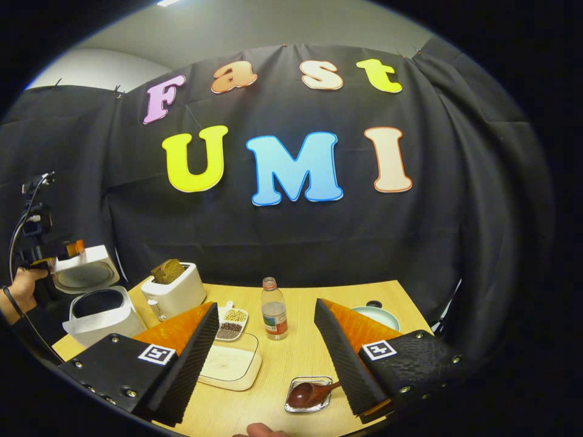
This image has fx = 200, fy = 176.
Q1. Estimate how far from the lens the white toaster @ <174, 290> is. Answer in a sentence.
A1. From the viewpoint of this photo, the white toaster @ <174, 290> is 17.4 in away.

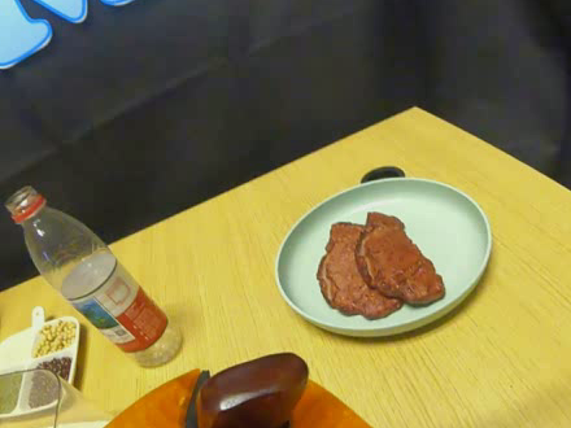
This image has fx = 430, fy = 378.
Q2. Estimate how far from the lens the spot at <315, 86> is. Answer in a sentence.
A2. From the viewpoint of this photo, the spot at <315, 86> is 24.9 in away.

